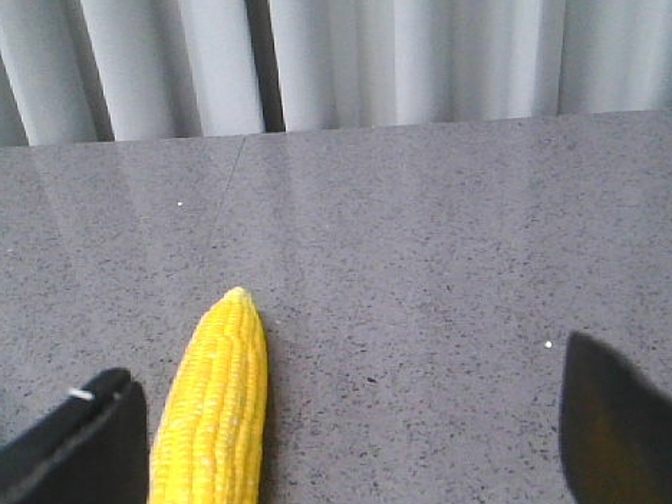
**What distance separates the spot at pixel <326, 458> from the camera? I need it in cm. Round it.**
36 centimetres

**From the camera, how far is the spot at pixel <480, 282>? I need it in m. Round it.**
0.47 metres

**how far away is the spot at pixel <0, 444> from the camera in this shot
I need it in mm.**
383 millimetres

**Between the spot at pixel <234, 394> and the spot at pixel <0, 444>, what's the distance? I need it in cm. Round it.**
14 centimetres

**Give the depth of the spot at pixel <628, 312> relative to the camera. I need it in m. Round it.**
0.43 metres

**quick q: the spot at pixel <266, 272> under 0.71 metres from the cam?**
yes

